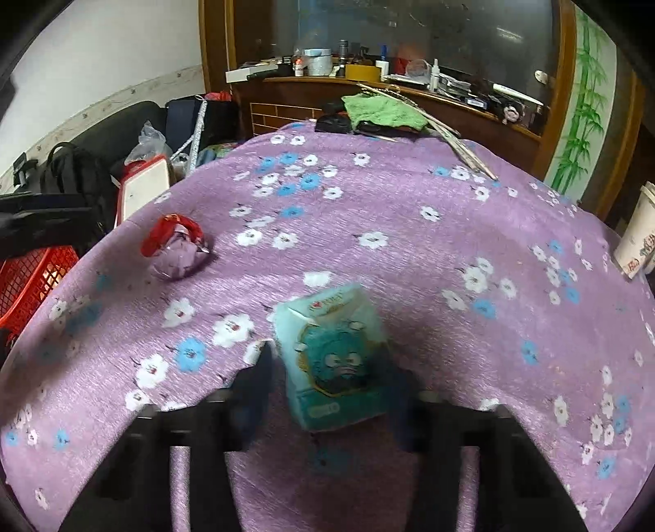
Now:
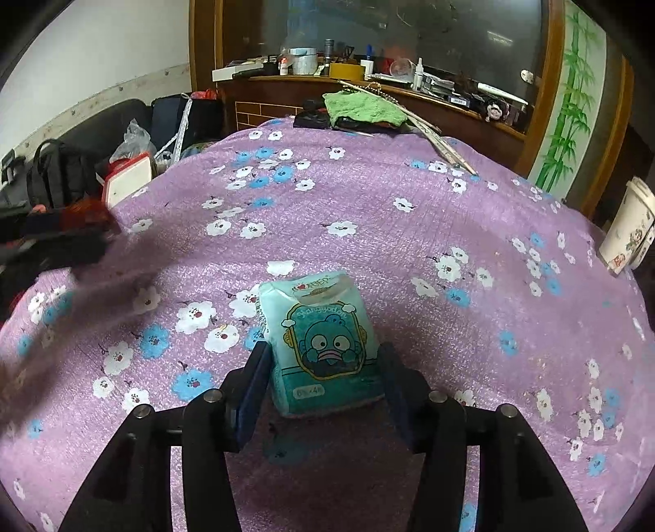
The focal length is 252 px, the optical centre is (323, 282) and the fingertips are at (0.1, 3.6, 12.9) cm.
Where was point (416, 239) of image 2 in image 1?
[444, 250]
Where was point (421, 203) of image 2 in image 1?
[446, 211]
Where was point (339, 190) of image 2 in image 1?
[367, 198]
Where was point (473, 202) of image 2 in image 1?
[495, 210]
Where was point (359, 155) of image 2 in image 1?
[384, 161]
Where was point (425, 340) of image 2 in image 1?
[457, 351]
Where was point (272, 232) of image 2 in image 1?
[305, 242]
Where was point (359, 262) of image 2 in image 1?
[392, 275]
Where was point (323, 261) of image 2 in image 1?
[358, 273]
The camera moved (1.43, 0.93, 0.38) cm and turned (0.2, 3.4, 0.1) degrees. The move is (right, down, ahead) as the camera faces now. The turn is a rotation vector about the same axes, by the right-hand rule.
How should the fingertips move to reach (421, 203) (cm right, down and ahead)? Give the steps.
Match in image 1: (446, 211)
Lens distortion: too large to triangulate
Depth by eye ≈ 24.3 cm
Right of the camera ≈ 10.4 cm
Down from the camera ≈ -8.4 cm
From the fingertips = (right, down, depth) − fingertips = (10.4, -8.4, 24.3) − (0.1, 3.6, 12.9) = (10.3, -12.0, 11.4) cm
Would the fingertips close on that exact spot? no
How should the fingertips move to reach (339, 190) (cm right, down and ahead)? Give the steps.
Match in image 1: (367, 198)
Lens distortion: too large to triangulate
Depth by eye ≈ 24.2 cm
Right of the camera ≈ 1.7 cm
Down from the camera ≈ -9.4 cm
From the fingertips = (right, down, depth) − fingertips = (1.7, -9.4, 24.2) − (0.1, 3.6, 12.9) = (1.6, -13.0, 11.3) cm
Would the fingertips close on that exact spot? no
